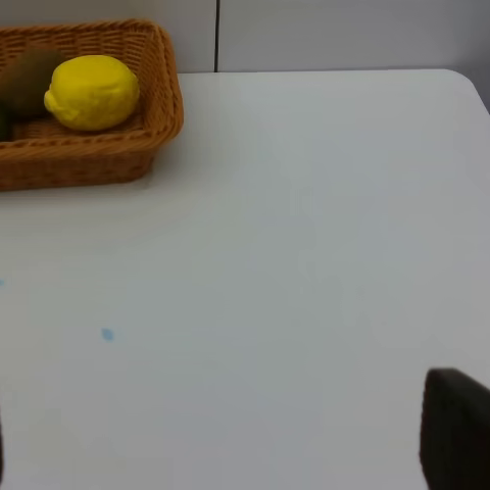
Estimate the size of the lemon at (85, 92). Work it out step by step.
Actual size: about 8.2 cm
Edge pixels: (46, 92), (138, 92)
Size in pixels = 138 - 46 = 92 px
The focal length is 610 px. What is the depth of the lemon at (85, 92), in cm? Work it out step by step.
Depth = focal length * actual size / size in pixels = 610 * 8.2 / 92 = 54.4 cm
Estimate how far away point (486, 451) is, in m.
0.103
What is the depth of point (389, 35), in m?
0.645
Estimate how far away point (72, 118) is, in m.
0.553
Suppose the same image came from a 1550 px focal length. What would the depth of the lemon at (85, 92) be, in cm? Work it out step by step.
Depth = focal length * actual size / size in pixels = 1550 * 8.2 / 92 = 138.2 cm
